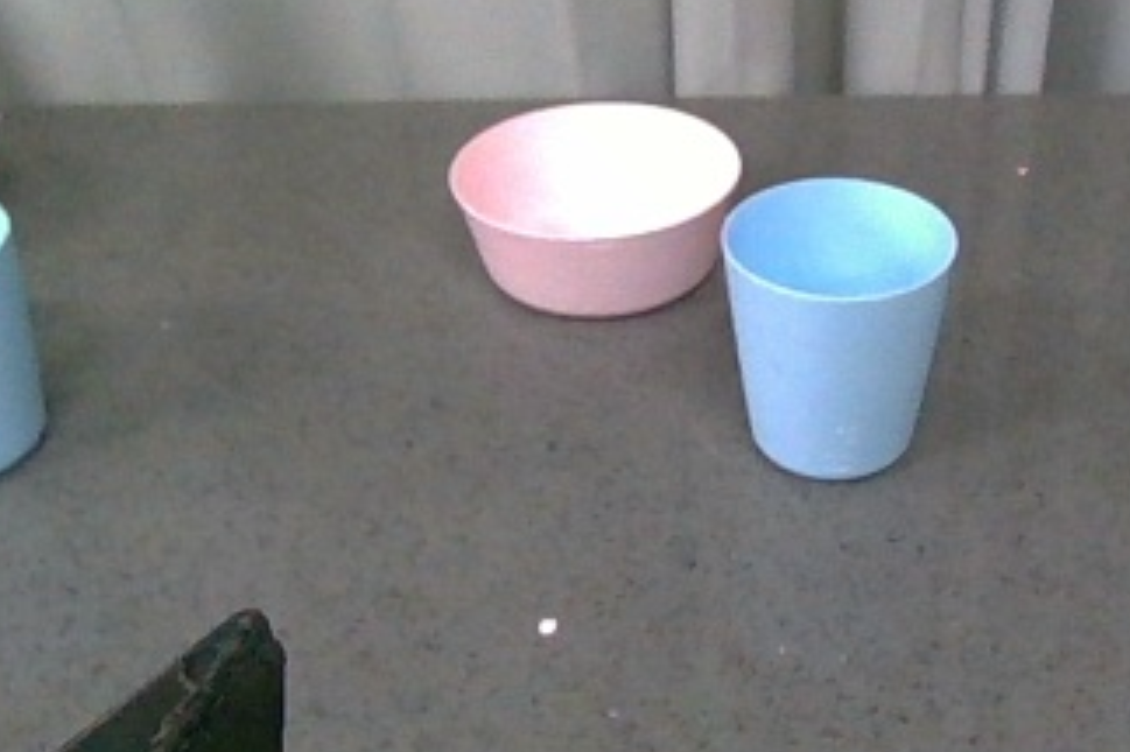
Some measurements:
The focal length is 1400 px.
What's the grasp width for the cup at pixel <834, 264>, in millimetres? 64
What is the depth value of the cup at pixel <834, 264>, in millimetres? 498
Length of the cup at pixel <834, 264> (longest side), in millimetres? 104
